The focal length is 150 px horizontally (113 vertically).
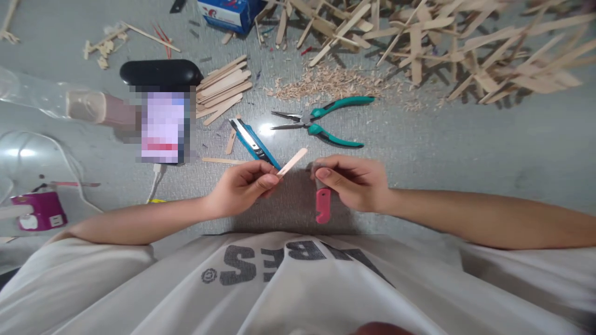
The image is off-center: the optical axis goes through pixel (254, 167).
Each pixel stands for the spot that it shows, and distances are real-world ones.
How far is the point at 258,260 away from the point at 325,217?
125mm

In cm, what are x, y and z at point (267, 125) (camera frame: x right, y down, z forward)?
(2.2, -9.4, 25.4)

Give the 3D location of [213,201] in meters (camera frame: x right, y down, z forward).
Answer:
(-0.056, 0.062, 0.203)

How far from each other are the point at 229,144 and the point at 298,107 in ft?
0.463

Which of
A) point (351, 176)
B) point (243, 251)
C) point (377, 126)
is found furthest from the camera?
point (377, 126)

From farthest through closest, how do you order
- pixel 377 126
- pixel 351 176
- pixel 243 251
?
pixel 377 126 > pixel 243 251 > pixel 351 176

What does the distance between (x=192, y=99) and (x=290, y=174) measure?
254 mm

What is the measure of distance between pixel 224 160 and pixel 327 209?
196 mm

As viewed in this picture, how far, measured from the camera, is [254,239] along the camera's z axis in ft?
0.758

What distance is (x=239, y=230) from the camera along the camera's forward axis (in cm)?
28.8

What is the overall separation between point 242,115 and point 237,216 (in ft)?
0.803

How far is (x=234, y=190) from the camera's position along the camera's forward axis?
0.194 meters

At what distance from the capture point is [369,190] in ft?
0.568

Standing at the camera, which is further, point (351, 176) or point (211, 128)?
point (211, 128)

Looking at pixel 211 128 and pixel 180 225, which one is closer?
pixel 180 225

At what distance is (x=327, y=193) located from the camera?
20.8 cm

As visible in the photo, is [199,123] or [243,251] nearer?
[243,251]

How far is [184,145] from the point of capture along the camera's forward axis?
26.9 centimetres

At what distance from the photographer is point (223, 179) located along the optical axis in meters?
0.203

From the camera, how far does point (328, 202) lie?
216 millimetres

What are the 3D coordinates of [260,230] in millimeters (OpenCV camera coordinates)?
(10, 159, 285)

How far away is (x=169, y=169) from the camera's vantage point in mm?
283

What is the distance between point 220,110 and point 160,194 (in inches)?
9.47
